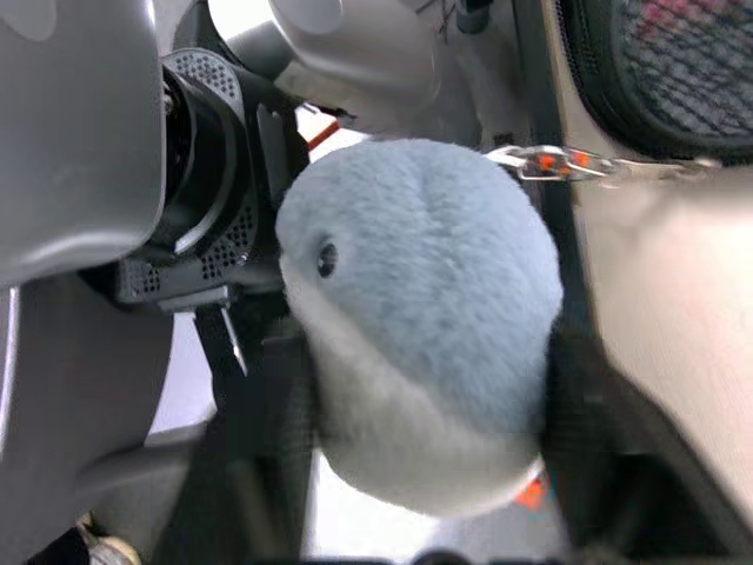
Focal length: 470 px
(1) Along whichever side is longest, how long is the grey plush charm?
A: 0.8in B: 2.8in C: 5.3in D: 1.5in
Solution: B: 2.8in
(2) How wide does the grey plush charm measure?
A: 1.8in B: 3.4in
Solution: A: 1.8in
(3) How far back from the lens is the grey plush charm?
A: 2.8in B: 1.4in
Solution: A: 2.8in
